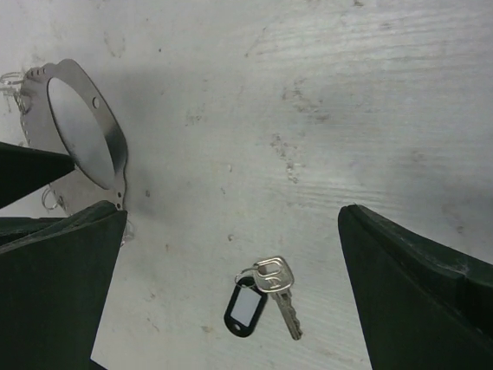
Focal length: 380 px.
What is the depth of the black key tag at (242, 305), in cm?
24.6
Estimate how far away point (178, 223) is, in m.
0.271
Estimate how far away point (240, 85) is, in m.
0.219
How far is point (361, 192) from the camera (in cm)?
19.1
